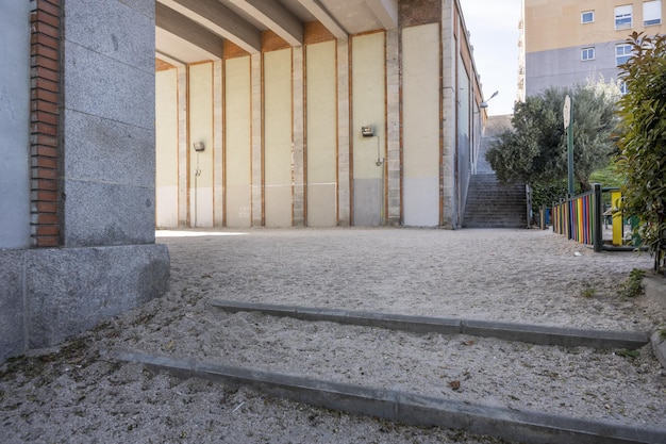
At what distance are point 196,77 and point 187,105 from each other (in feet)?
4.14

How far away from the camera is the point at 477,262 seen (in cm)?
567

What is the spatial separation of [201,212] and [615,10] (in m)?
31.7

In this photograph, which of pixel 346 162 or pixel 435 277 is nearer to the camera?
pixel 435 277

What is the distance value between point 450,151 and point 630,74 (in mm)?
11250

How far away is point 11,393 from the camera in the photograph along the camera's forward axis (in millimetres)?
2826

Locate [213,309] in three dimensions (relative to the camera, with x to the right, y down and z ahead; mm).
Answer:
(-1123, 818, 4062)

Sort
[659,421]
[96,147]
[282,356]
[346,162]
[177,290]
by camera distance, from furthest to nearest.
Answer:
[346,162] > [177,290] > [96,147] > [282,356] > [659,421]

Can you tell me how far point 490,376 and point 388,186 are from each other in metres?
13.0

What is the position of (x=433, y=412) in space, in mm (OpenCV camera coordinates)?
(525, 995, 2262)

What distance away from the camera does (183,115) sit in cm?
1845

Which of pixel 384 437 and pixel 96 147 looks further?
pixel 96 147

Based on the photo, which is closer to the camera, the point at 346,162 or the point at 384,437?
the point at 384,437

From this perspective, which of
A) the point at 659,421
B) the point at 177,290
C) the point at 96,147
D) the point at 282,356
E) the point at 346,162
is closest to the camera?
the point at 659,421

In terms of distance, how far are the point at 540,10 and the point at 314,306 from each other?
1458 inches

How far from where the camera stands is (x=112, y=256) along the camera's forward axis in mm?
3824

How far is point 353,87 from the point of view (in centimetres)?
1577

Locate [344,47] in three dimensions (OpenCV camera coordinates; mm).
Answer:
(409, -6389, 15859)

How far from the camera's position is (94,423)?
2.48 metres

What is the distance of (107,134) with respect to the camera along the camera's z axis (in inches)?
153

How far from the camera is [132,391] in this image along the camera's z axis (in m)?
2.80

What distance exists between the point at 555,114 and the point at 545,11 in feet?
71.9

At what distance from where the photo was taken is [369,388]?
2479 millimetres
